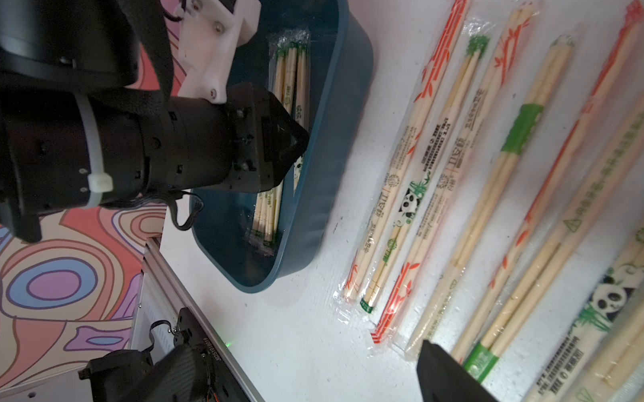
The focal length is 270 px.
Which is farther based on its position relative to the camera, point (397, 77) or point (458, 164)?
point (397, 77)

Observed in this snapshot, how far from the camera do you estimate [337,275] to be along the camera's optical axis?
0.248 m

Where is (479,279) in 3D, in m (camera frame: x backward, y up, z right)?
(-0.178, -0.048, 0.101)

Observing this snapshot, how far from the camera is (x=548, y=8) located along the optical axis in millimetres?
168

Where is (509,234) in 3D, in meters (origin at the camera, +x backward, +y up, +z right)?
(-0.170, -0.019, 0.115)

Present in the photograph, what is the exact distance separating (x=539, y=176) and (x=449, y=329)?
10.5 cm

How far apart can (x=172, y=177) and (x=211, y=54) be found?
0.083 metres

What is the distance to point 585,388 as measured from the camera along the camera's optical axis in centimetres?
14.4

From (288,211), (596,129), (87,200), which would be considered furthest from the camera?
(288,211)

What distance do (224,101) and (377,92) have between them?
0.415 feet

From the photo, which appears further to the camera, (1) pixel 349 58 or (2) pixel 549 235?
(1) pixel 349 58

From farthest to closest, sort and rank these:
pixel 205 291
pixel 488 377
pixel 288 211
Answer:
1. pixel 205 291
2. pixel 288 211
3. pixel 488 377

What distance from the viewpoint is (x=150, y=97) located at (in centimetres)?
13.5

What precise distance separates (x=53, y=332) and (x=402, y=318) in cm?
63.6

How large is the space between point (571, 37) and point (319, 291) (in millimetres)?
242

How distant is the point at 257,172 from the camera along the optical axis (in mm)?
179

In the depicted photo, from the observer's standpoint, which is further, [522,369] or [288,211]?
[288,211]

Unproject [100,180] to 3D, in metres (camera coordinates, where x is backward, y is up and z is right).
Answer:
(-0.127, 0.009, -0.109)

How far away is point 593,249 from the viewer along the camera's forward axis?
14.8 centimetres

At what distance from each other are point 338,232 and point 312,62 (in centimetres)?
15.9

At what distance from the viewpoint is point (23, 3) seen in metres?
0.087

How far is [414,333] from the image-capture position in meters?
0.192

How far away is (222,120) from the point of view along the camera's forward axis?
0.179 meters
